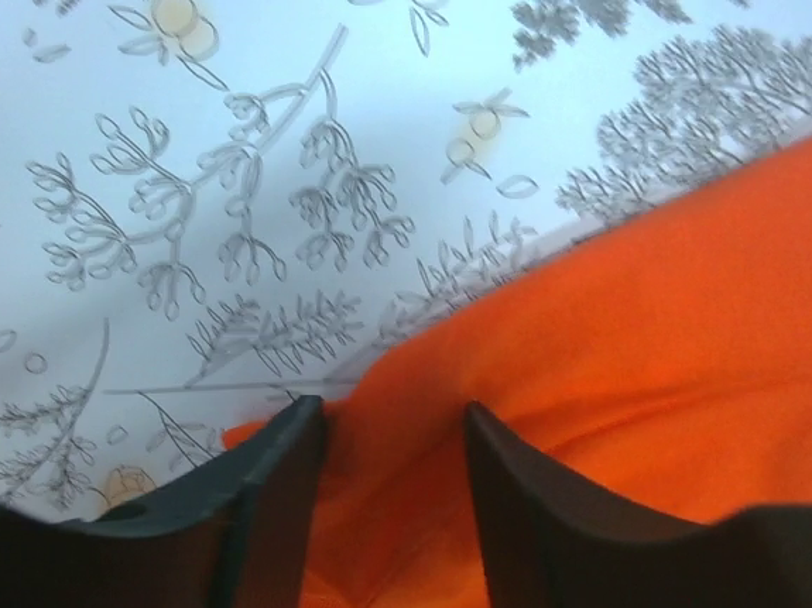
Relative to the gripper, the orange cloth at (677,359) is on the right.
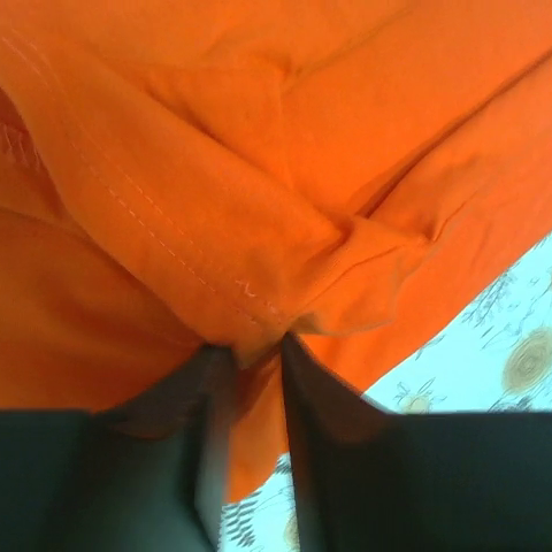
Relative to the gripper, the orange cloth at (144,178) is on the left.
